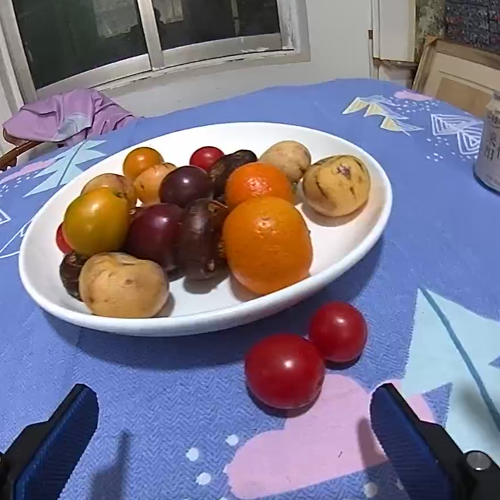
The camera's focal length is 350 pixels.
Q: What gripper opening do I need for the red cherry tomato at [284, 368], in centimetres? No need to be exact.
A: 3 centimetres
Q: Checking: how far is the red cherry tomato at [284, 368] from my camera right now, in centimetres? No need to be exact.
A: 13 centimetres
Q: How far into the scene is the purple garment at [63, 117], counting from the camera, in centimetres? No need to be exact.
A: 85 centimetres
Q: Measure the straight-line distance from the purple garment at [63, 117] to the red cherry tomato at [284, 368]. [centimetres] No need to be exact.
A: 104 centimetres
